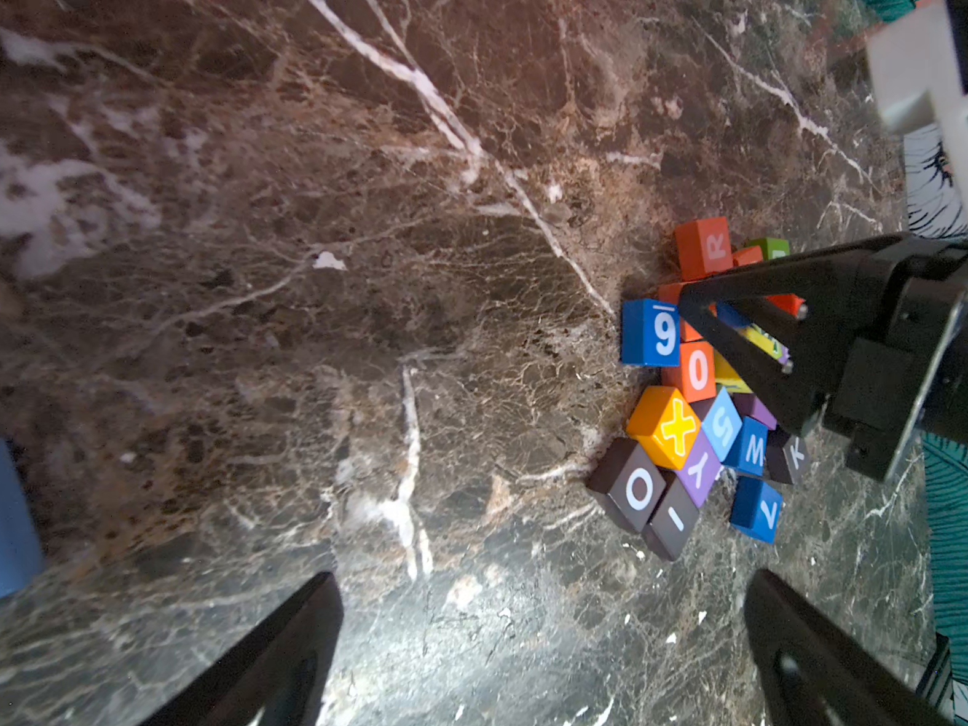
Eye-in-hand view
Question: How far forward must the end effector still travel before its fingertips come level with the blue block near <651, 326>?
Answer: 5 inches.

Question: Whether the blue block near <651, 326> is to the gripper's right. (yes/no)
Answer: Yes.

